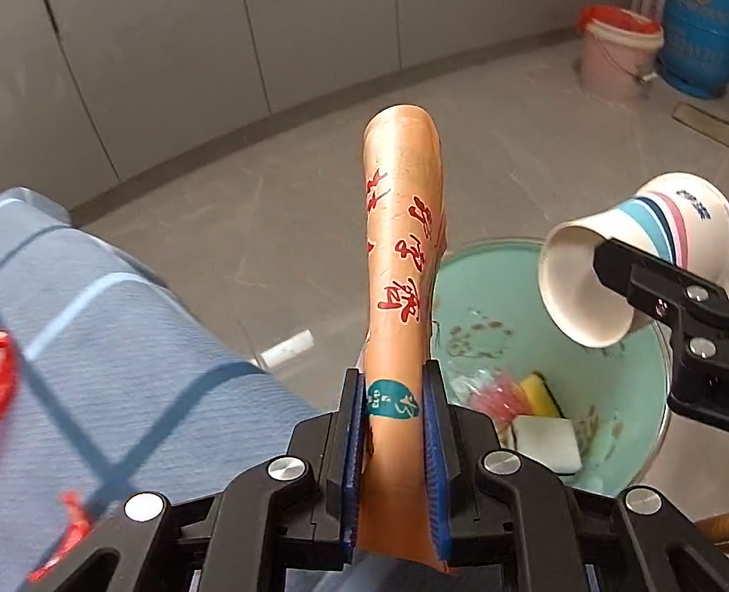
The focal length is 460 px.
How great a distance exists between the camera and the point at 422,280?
128 mm

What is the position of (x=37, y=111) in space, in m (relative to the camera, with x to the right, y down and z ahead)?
(-0.732, -0.388, 0.780)

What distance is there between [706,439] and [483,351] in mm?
504

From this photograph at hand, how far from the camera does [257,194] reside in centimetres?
105.7

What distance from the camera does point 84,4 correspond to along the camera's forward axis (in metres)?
0.685

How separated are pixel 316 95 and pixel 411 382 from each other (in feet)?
3.901

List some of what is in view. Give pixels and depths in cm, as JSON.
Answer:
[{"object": "basin", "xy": [633, 371], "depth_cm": 31.9}, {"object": "cup", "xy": [687, 220], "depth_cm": 15.6}, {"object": "blue checked tablecloth", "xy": [106, 341], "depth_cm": 21.4}]

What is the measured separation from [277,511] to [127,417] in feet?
0.488

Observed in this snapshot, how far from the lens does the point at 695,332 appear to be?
0.098 metres

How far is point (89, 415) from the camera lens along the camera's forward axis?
0.188m

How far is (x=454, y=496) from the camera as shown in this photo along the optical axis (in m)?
0.074

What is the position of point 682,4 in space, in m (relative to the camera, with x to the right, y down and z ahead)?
(1.016, -0.918, 1.003)

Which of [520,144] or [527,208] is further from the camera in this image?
[520,144]

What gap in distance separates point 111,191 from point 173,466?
1.083 m

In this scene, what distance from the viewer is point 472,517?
7.0 centimetres

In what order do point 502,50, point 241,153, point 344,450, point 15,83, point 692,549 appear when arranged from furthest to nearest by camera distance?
point 502,50, point 241,153, point 15,83, point 344,450, point 692,549

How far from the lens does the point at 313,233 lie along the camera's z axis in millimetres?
961

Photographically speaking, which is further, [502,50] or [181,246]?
[502,50]
